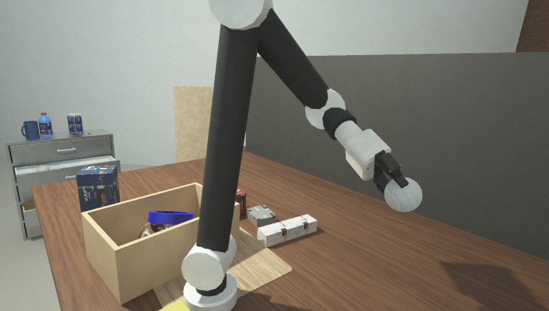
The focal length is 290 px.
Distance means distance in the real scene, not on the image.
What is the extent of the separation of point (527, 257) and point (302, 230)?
2.034ft

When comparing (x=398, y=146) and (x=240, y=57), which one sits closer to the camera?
(x=240, y=57)

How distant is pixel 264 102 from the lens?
1540 mm

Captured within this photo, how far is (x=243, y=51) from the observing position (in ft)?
1.38

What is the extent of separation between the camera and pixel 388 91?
1033 mm

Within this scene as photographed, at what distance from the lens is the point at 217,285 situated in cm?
51.4

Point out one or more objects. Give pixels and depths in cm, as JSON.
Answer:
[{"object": "box", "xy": [260, 216], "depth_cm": 87.7}, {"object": "ball", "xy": [403, 195], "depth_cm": 44.1}]

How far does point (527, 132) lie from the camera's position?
76.9 centimetres

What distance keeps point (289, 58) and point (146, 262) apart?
1.573 ft

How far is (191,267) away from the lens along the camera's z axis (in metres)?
0.51

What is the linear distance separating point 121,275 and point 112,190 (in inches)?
10.88

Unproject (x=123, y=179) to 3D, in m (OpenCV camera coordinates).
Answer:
(-0.619, 0.100, 1.179)

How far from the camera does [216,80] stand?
0.44 m

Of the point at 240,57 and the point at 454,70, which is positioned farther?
the point at 454,70

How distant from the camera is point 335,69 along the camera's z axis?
1.19 metres

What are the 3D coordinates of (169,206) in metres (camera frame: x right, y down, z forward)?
(-0.294, 0.143, 0.806)

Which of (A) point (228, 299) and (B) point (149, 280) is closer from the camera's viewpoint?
(A) point (228, 299)

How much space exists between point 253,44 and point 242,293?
19.16 inches
